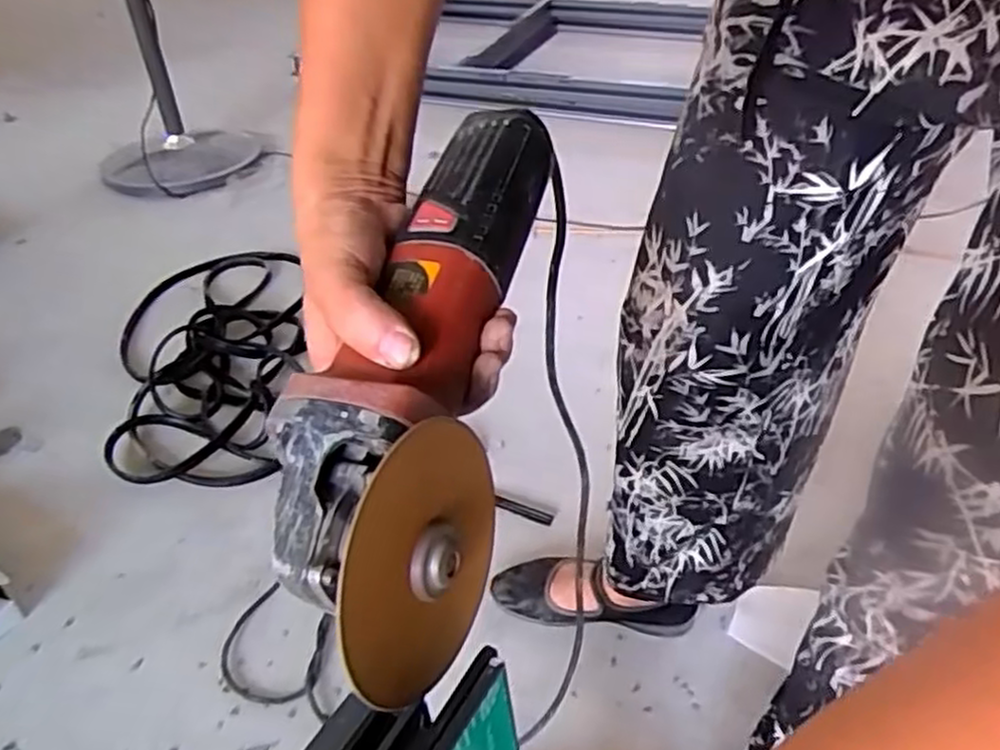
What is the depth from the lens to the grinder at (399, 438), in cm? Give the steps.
Edge pixels: (475, 111), (380, 709)
True span parallel to the image plane ≈ 26.2 cm
Span in the image = √((475 - 380)² + (709 - 111)²) = 605 px
Focal length ≈ 750 px
Depth = focal length × true span / span in the image = 750 × 26.2 / 605 = 32.5 cm
